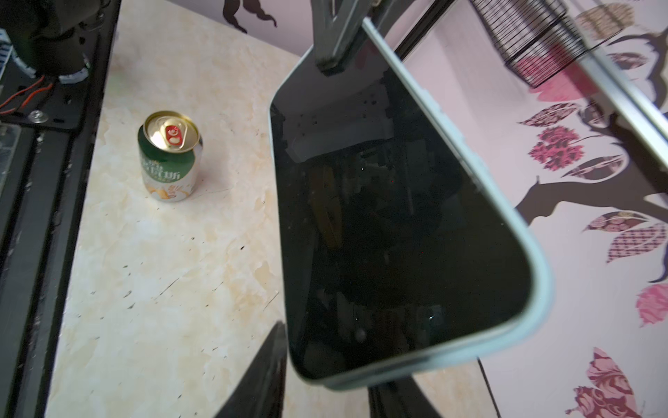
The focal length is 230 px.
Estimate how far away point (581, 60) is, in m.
0.437
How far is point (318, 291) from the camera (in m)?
0.091
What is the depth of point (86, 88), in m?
0.333
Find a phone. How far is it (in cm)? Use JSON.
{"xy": [418, 276], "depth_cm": 6.9}
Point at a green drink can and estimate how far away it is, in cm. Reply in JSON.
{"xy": [168, 137], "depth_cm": 26.1}
